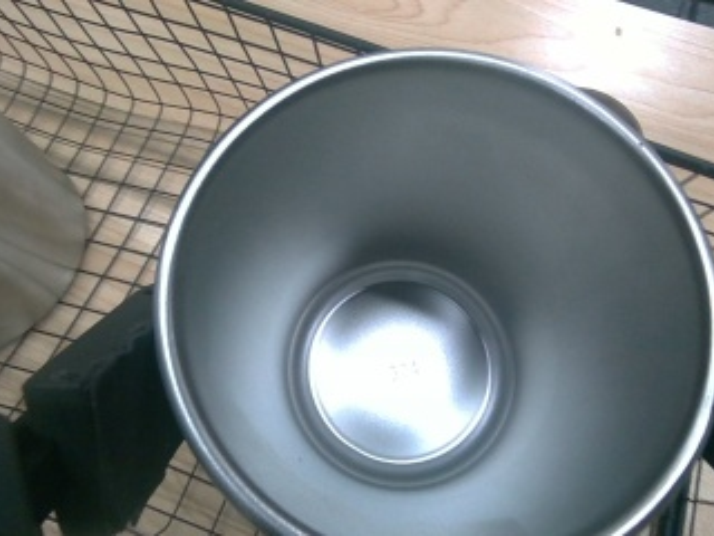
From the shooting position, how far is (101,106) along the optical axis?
0.214 metres

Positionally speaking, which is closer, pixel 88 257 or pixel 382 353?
pixel 382 353

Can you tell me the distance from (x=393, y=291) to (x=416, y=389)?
24 mm

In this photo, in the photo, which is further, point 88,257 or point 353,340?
point 88,257

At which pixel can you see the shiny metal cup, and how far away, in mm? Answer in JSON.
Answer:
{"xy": [402, 278], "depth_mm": 119}

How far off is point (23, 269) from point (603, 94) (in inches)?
9.35

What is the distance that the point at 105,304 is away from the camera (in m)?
0.182

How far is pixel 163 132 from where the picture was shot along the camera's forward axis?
0.207 meters

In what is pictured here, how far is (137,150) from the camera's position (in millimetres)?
205

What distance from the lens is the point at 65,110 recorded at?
215 millimetres

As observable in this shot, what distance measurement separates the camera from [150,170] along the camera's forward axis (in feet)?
0.661

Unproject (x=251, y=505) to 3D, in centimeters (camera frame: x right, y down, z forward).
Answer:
(-1.2, 2.7, 5.6)

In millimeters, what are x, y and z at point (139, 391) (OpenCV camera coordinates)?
(-30, 17, 69)

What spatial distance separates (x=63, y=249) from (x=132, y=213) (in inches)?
1.11

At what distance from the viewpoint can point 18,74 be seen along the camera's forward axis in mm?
222

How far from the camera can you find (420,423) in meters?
0.109

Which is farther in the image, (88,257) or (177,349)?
(88,257)

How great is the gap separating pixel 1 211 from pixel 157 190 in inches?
2.27
